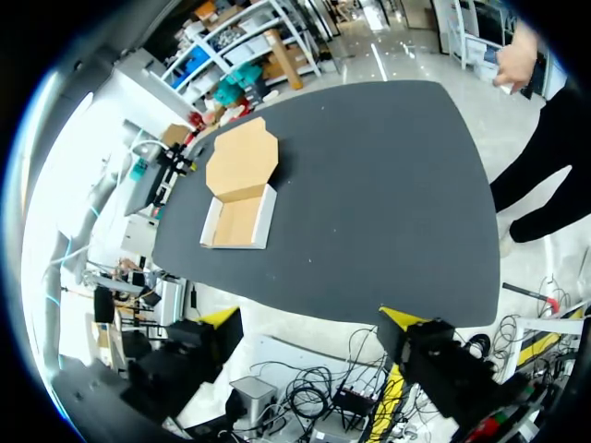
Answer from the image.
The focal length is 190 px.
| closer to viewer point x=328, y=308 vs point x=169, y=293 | Point x=328, y=308. |
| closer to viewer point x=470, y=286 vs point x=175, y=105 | Point x=470, y=286. |
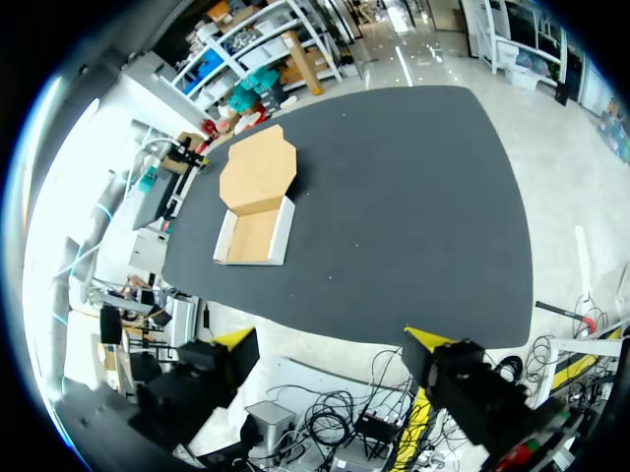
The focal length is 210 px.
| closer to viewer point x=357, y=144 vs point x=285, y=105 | Point x=357, y=144. |
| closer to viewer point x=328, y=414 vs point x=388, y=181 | Point x=388, y=181. |
